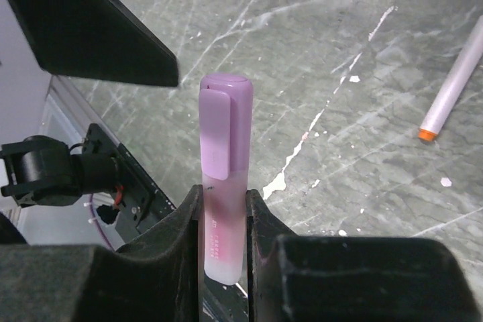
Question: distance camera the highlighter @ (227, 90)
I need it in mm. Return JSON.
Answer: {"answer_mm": 115}

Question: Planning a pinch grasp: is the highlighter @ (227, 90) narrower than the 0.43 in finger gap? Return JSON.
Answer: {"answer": false}

